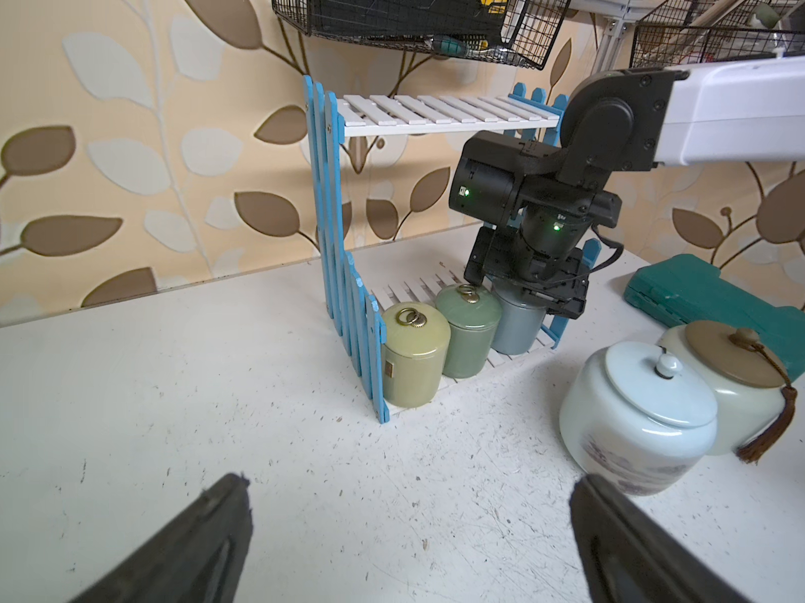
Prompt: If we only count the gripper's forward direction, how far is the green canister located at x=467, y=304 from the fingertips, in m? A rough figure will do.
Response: 0.28

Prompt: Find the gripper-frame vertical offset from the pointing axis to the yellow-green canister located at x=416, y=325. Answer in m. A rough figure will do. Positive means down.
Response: 0.09

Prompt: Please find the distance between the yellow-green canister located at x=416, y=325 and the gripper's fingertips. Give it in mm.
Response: 256

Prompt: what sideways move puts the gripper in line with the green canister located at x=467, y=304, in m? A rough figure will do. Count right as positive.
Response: 0.06

